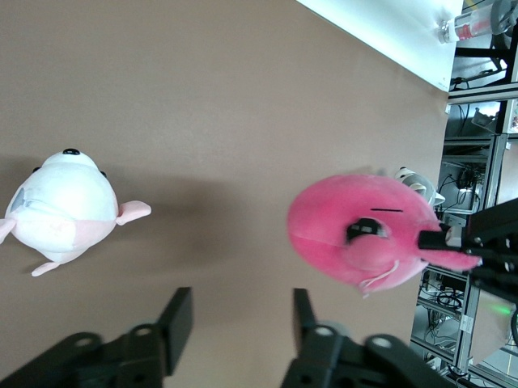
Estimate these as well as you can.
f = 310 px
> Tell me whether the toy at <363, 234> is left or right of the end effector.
right
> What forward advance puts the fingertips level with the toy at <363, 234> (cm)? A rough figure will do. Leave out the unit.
18
